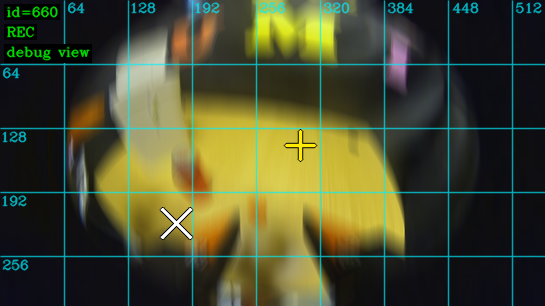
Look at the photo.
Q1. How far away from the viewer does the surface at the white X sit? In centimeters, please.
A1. 20.7

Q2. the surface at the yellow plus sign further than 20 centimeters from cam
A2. Yes.

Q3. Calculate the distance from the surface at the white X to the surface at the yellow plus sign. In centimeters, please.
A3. 43.6

